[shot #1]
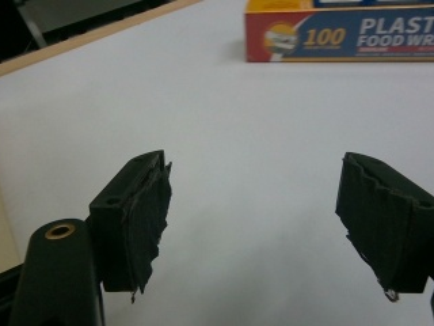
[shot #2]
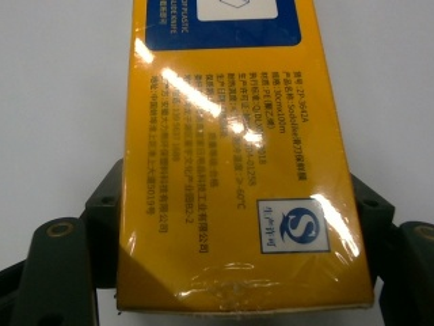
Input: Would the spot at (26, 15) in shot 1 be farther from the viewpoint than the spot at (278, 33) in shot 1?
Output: yes
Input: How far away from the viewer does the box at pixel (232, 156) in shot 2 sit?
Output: 7.3 cm
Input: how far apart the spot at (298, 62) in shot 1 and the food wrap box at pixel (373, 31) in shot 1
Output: 7.4 cm
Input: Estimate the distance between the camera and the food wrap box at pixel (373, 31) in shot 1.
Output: 27.8 cm
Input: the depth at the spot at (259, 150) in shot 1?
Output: 22.8 cm
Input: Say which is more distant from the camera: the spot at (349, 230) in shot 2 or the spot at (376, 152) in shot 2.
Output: the spot at (376, 152) in shot 2
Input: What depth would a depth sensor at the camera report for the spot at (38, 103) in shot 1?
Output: 31.1 cm
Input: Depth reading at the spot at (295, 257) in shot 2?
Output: 6.7 cm
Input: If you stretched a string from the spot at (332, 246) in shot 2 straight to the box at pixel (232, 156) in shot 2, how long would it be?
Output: 3.0 cm
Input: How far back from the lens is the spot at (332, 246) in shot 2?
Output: 6.8 cm
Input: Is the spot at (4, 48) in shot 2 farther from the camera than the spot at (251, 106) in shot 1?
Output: no
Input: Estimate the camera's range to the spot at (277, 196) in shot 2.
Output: 7.1 cm
